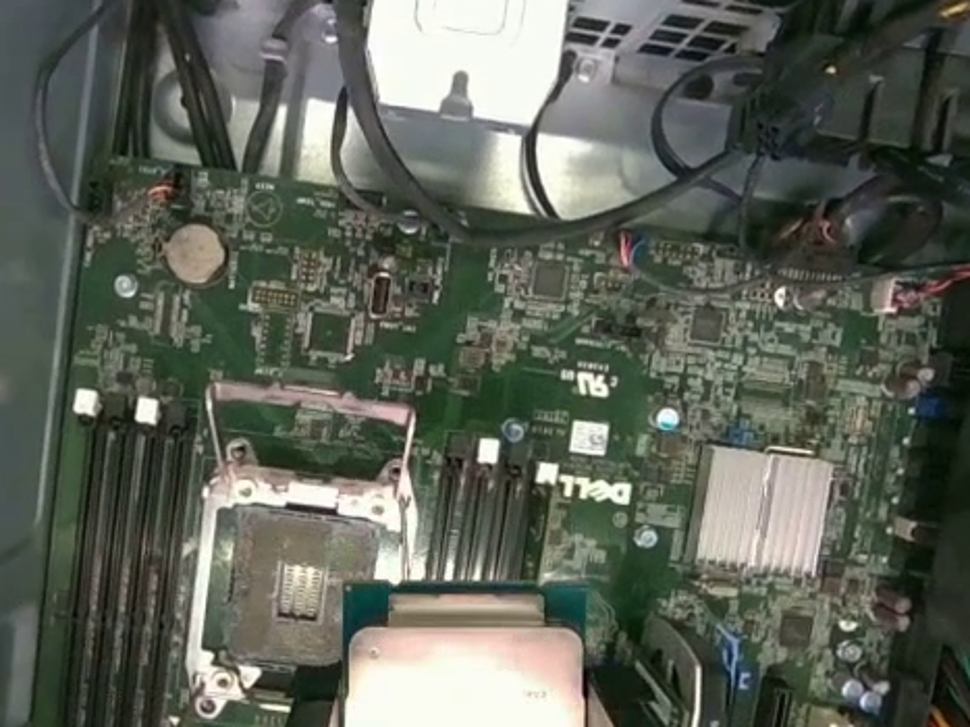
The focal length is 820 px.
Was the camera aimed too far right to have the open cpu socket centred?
yes
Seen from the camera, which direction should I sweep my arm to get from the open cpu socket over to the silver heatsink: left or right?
right
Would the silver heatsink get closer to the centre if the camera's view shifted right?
yes
